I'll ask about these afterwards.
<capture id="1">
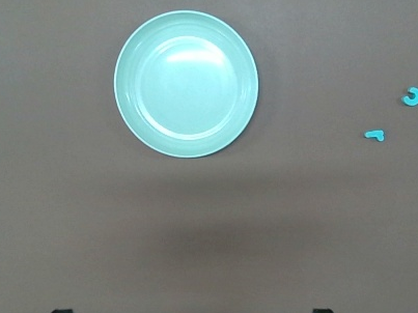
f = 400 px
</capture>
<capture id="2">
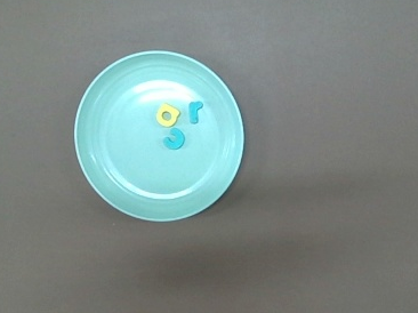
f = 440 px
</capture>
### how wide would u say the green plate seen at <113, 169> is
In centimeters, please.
19.8

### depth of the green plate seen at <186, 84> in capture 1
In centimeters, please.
56.3

